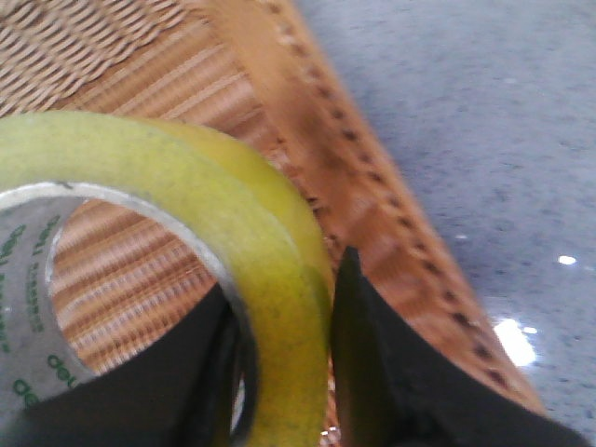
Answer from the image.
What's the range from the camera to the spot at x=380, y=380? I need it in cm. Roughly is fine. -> Roughly 7 cm from the viewpoint.
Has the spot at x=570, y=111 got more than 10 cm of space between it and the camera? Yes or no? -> yes
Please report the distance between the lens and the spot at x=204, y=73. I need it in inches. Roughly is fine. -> Approximately 11 in.
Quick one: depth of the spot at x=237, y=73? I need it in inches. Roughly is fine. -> It's roughly 11 in from the lens.
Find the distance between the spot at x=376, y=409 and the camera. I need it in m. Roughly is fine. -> The depth is 0.07 m.
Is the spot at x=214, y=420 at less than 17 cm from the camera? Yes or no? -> yes
